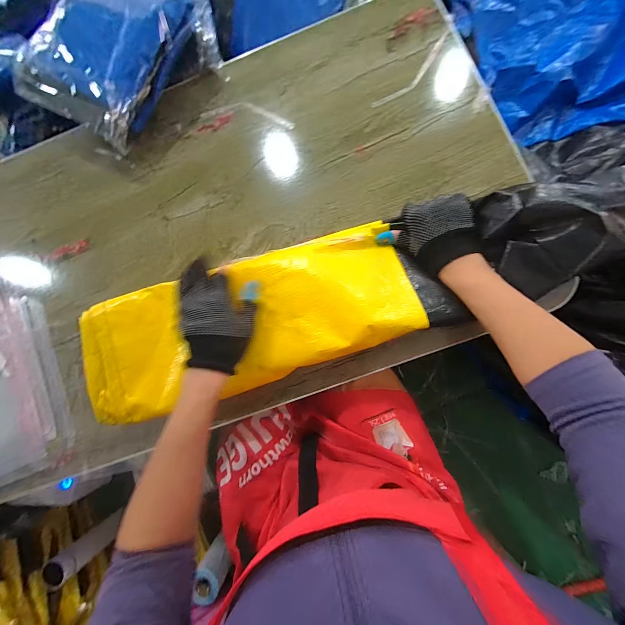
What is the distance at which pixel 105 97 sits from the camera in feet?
1.416

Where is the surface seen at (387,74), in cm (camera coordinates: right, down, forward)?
(12.6, -39.7, 47.2)

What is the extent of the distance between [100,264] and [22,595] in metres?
0.758

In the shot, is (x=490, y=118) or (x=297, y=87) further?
(x=297, y=87)

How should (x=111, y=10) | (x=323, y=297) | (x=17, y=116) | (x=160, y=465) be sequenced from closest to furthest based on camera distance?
(x=160, y=465)
(x=323, y=297)
(x=111, y=10)
(x=17, y=116)

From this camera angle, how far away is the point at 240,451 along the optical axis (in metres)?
0.470

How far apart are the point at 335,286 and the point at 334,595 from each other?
30.4cm

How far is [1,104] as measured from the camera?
72.1 centimetres

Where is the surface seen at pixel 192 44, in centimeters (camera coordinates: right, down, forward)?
(-20.5, -45.9, 48.5)

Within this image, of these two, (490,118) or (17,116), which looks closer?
(490,118)

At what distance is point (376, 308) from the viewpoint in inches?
14.86

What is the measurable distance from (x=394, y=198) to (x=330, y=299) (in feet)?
0.662

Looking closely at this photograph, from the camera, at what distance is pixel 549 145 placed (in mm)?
584

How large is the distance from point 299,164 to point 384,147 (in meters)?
0.139

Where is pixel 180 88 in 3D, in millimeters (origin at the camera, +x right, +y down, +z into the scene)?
(-240, -408, 516)

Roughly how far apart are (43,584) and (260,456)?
68.8 cm

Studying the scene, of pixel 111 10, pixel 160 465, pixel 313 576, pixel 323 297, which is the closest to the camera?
pixel 313 576

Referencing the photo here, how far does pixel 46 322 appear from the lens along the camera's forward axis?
0.479m

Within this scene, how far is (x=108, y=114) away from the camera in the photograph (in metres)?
0.444

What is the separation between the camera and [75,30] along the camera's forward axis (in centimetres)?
42.4

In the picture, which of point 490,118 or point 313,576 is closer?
point 313,576

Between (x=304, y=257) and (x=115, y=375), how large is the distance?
310mm

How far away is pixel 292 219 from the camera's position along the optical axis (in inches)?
18.18
